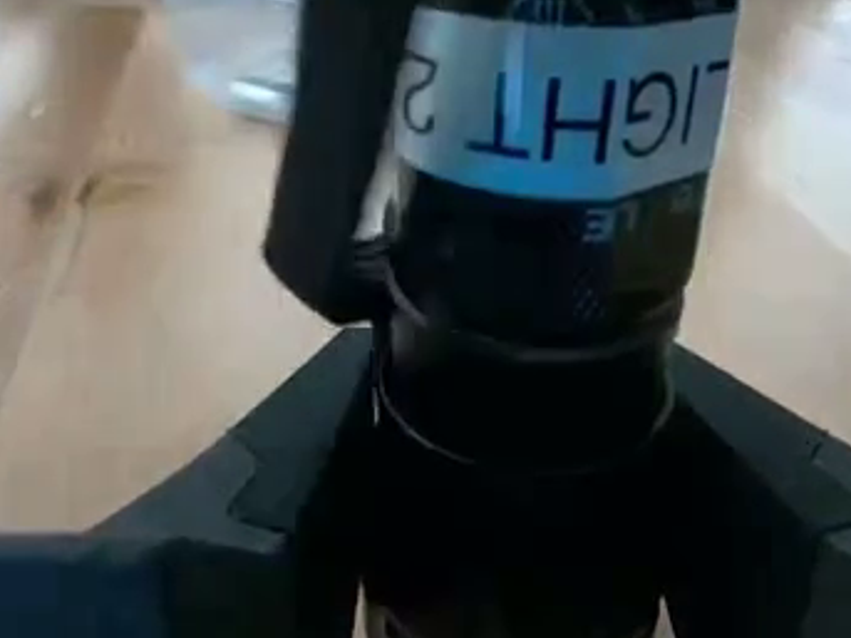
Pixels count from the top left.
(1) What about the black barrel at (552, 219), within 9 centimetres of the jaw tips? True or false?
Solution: True.
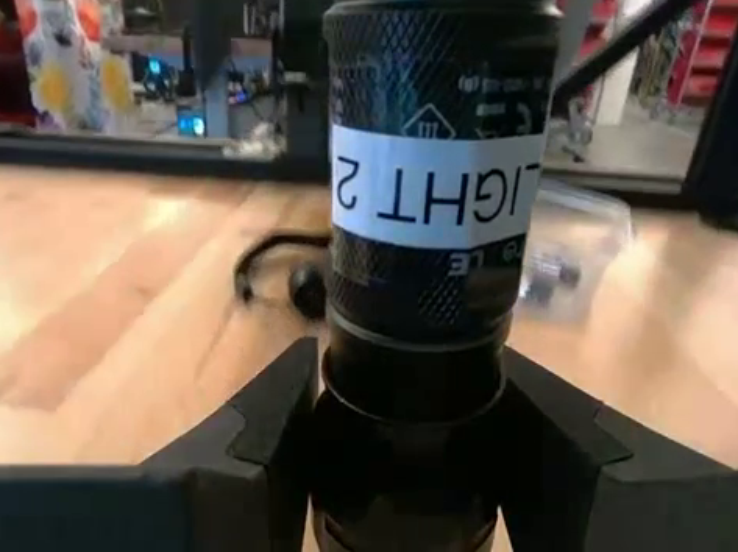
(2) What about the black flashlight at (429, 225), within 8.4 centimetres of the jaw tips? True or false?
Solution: True.
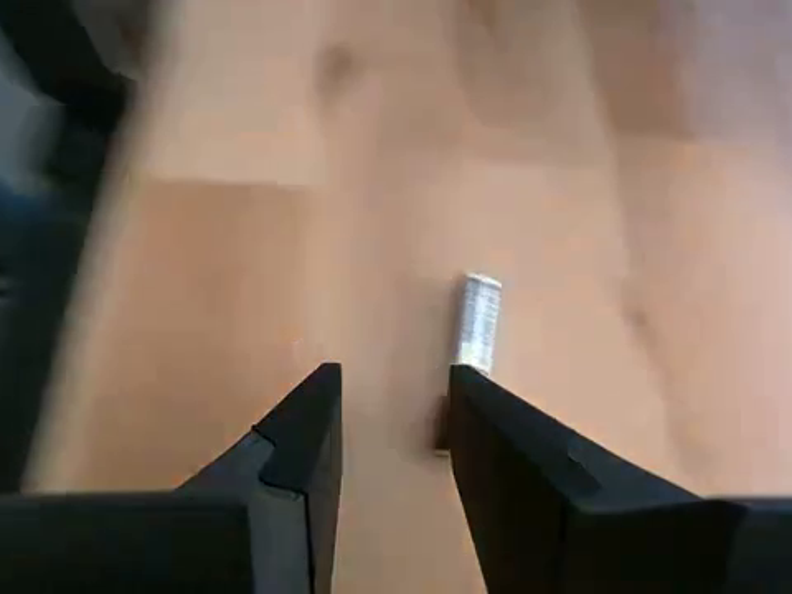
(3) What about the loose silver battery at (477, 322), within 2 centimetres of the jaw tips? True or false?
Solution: False.
